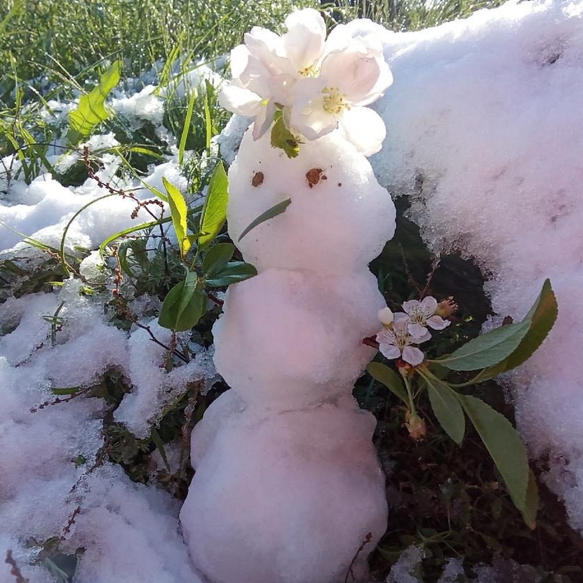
[request] Give me the depth of the small green plant at (x=447, y=394).
[reply] 34.7 cm.
[request] Distance of the cluster of white flowers at (x=310, y=81) from the lens?
[reply] 32.8 cm.
[request] depth from camera for the snowman's bottom snowball at (x=287, y=499)
[reply] 37.9 cm.
[request] Depth of point (x=96, y=462) from the viewer?
[reply] 43.8 cm.
[request] Compute the depth of point (x=132, y=572) in camera coordinates.
[reply] 39.6 cm.
[request] What depth would a depth sensor at the camera report for point (x=274, y=381)?
[reply] 37.5 cm.
[request] What distance separates the cluster of white flowers at (x=310, y=81) from the snowman's bottom snowball at (x=287, y=499)?
[reply] 20.2 cm.
[request] Point (x=315, y=266): less than 60 cm from camera?
[reply] Yes.
